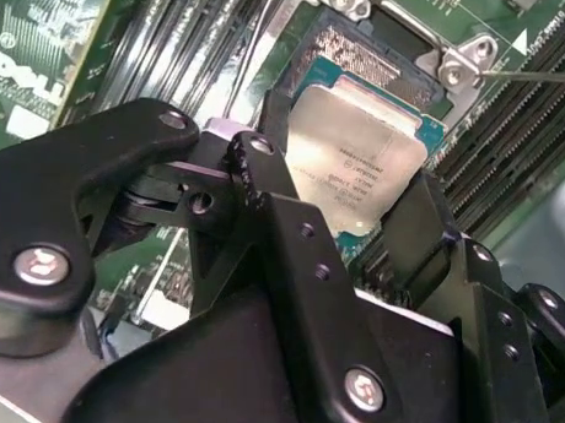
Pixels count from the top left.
What's the front-to-back distance from pixel (365, 372) to the cpu near (359, 164), relative to the camera, in mm?
Roughly 78 mm

Is it more than 70 mm from the camera to the motherboard socket near (353, 54)? Return a boolean.
True

closest to cam between pixel (455, 118) and pixel (30, 223)?
Pixel (30, 223)

How far back from the lens is pixel (563, 220), in mm?
Roughly 182 mm

Is the gap between the camera and pixel (273, 312) smaller than 50 mm? Return a boolean.
False

I want to know how far pixel (482, 173) is from pixel (273, 312). In mm, please.
Roughly 136 mm

